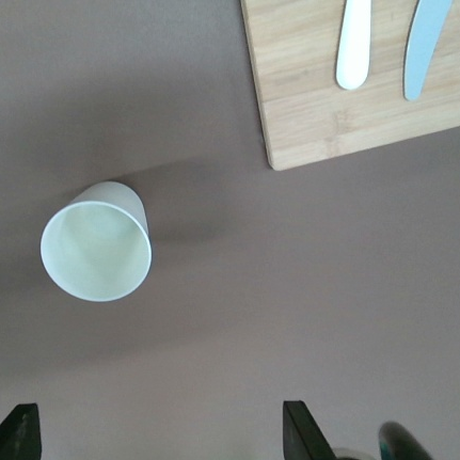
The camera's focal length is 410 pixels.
**Question:** If this photo were printed on thin paper and viewed from the front, which side would the cup located at [96, 251] be on, left or right?
**Answer:** left

**Question:** To retreat from the cup located at [96, 251], should a gripper at the image's centre head left or right in the picture?
**Answer:** right

